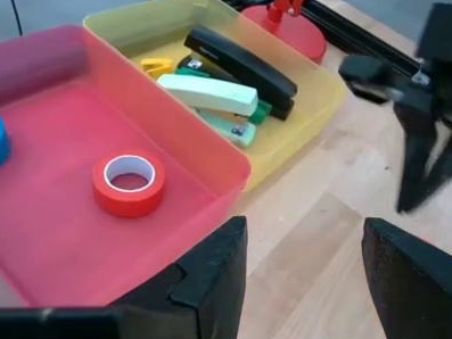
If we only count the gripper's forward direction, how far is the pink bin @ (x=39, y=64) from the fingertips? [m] 0.288 m
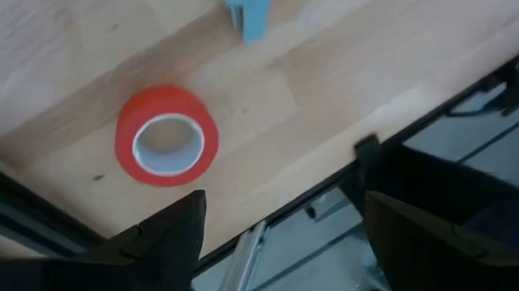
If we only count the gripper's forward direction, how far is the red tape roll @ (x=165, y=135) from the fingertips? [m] 0.086 m
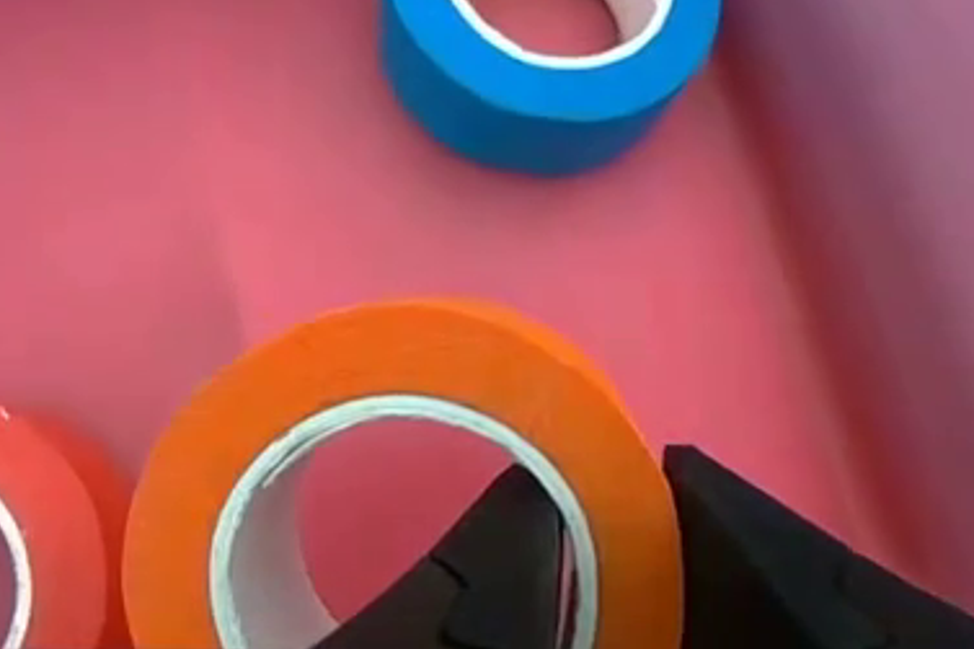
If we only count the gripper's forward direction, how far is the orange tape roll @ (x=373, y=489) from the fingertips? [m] 0.035 m
